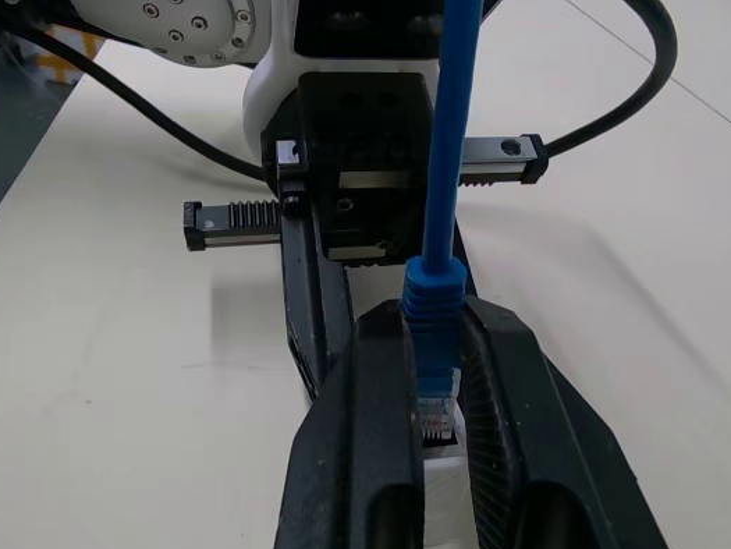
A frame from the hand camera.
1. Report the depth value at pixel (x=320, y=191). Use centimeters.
approximately 14.5 cm
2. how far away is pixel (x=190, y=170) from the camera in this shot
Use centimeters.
approximately 24.3 cm
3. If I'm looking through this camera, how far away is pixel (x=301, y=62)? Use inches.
approximately 5.5 in
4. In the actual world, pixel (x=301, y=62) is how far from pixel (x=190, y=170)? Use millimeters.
approximately 121 mm
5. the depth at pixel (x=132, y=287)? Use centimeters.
approximately 19.2 cm
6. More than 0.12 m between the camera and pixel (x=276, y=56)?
yes
